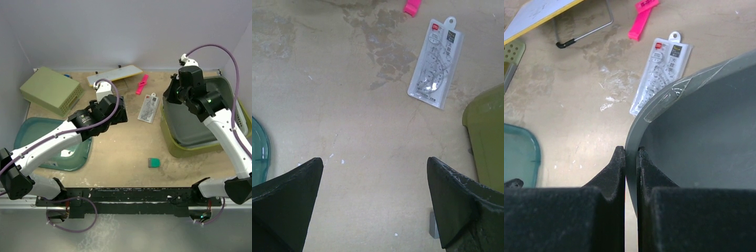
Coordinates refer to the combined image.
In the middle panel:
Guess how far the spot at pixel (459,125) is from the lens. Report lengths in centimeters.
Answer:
The spot at pixel (459,125) sits about 41.2 centimeters away.
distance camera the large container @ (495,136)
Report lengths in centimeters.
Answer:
Looks like 31.5 centimeters.
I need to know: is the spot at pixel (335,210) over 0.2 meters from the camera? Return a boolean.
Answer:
True
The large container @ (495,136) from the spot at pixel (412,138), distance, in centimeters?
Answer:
Just about 14.2 centimeters.
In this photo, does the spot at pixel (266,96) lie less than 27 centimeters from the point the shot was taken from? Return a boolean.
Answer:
False
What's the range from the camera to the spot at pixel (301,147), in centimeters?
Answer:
Maybe 34.6 centimeters.
